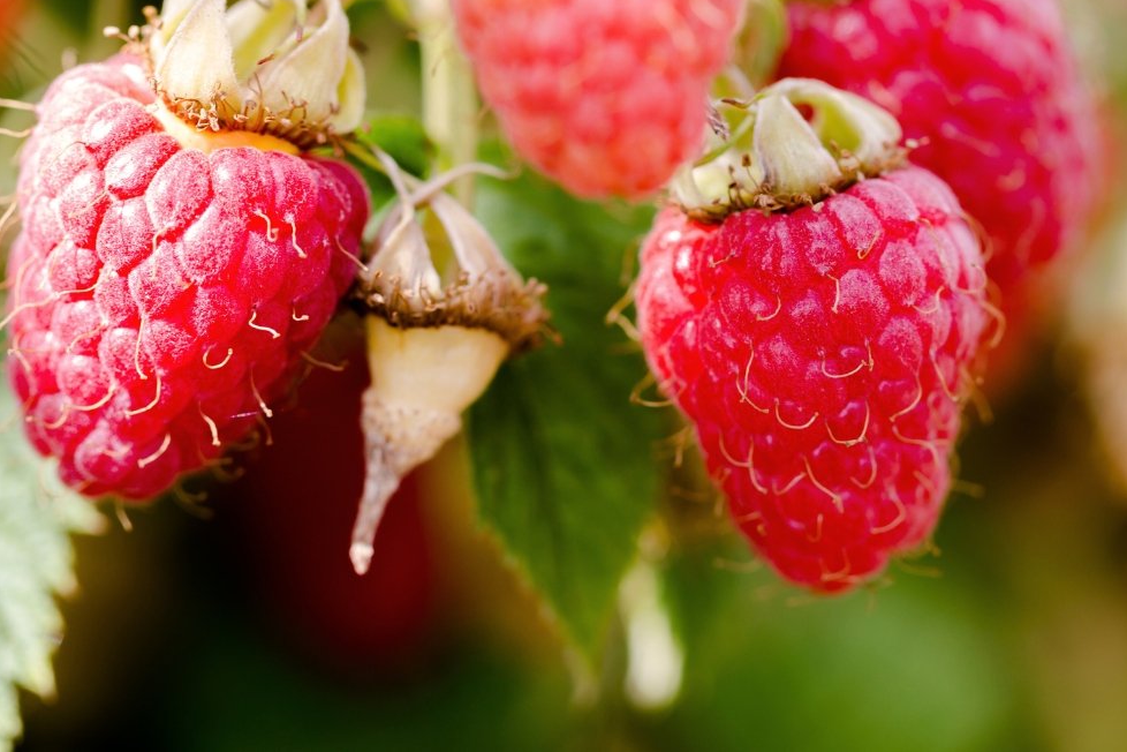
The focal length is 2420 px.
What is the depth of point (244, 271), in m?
0.12
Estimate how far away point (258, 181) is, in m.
0.12
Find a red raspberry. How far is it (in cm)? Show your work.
Pixel: (163, 279)
Opposite edges: (118, 494), (196, 132)
Span in the image = √((196 − 118)² + (494 − 132)²) = 370 px
Real span ≈ 1.9 cm
Depth = focal length × real span ÷ span in the image = 2420 × 1.9 ÷ 370 = 12.4 cm
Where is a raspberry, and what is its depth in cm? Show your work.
Pixel: (821, 361)
Opposite edges: (817, 103), (836, 589)
Span in the image = √((836 − 817)² + (589 − 103)²) = 486 px
Real span ≈ 2.6 cm
Depth = focal length × real span ÷ span in the image = 2420 × 2.6 ÷ 486 = 12.9 cm
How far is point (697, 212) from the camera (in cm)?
13.0
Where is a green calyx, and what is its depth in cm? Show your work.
Pixel: (787, 150)
Opposite edges: (671, 187), (897, 119)
Span in the image = √((897 − 671)² + (187 − 119)²) = 236 px
Real span ≈ 1.3 cm
Depth = focal length × real span ÷ span in the image = 2420 × 1.3 ÷ 236 = 13.3 cm
